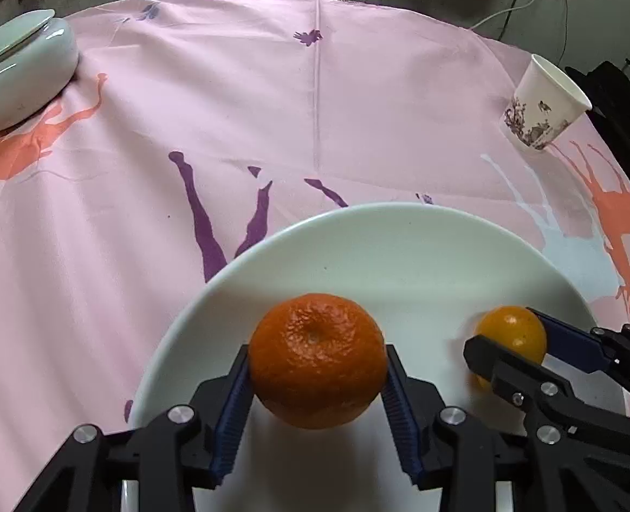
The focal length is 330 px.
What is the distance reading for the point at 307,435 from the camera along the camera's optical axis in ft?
0.415

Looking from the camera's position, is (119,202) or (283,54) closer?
(119,202)

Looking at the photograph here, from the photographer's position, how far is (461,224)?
162mm

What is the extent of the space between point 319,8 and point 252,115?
0.232 metres

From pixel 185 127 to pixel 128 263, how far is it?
10.6 cm

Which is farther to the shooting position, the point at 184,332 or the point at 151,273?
the point at 151,273

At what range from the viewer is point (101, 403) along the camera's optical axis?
118 mm

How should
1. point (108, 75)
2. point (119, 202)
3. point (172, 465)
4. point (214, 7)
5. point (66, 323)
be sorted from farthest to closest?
point (214, 7) > point (108, 75) > point (119, 202) > point (66, 323) > point (172, 465)

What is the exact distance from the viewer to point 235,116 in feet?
0.730

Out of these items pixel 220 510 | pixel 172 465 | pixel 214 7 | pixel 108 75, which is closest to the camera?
pixel 172 465

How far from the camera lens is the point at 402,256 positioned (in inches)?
6.28

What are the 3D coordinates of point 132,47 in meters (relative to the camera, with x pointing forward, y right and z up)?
(0.258, -0.190, 0.219)

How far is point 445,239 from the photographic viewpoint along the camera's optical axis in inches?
6.40

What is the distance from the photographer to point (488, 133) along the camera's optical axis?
0.263m

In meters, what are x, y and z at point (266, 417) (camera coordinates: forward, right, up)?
(0.128, -0.020, -0.068)

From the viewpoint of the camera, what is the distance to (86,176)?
0.179 m

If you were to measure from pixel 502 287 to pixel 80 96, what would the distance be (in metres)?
0.359

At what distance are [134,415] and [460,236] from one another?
0.555 ft

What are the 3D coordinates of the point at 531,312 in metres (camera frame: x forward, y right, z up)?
(0.147, 0.114, -0.029)

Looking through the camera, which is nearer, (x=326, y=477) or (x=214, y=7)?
(x=326, y=477)

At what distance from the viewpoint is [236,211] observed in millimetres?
177

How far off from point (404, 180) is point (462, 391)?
0.456 ft

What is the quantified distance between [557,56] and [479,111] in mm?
1014
